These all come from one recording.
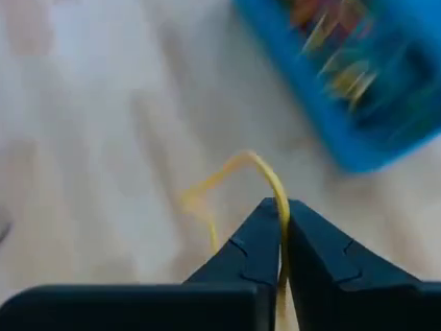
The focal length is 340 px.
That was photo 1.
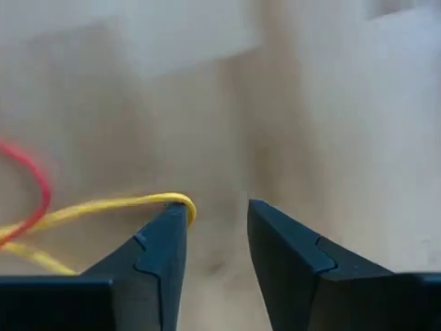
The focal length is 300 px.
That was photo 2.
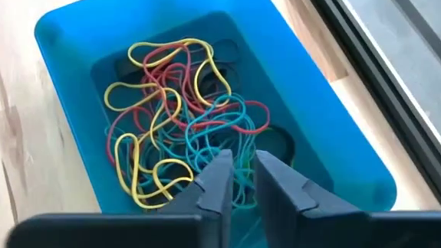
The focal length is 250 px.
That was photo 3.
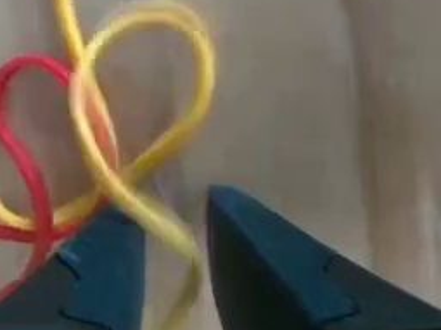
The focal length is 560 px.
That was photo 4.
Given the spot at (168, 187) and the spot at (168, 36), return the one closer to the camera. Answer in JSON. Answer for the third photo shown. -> {"estimate": "spot at (168, 187)"}
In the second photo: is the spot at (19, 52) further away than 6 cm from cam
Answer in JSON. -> {"estimate": true}
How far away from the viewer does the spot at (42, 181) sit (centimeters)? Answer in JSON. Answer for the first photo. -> {"estimate_cm": 30.3}
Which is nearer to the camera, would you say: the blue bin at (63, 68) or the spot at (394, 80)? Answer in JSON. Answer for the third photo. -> {"estimate": "blue bin at (63, 68)"}
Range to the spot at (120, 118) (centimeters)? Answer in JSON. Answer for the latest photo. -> {"estimate_cm": 9.0}
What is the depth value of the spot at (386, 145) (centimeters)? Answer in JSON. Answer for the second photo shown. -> {"estimate_cm": 12.0}
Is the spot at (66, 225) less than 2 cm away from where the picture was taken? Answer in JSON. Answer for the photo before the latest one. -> {"estimate": false}
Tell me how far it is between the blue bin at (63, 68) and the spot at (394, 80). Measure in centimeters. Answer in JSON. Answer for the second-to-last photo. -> {"estimate_cm": 30.9}
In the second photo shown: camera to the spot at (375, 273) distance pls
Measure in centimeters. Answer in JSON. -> {"estimate_cm": 6.2}
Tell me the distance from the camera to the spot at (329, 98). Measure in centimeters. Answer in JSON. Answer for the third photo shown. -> {"estimate_cm": 19.5}
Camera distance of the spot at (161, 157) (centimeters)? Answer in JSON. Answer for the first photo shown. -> {"estimate_cm": 30.8}
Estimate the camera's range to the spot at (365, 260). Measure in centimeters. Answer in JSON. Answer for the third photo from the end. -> {"estimate_cm": 6.8}
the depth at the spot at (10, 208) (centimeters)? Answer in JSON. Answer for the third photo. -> {"estimate_cm": 22.3}
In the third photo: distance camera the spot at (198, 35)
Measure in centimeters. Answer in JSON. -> {"estimate_cm": 27.3}
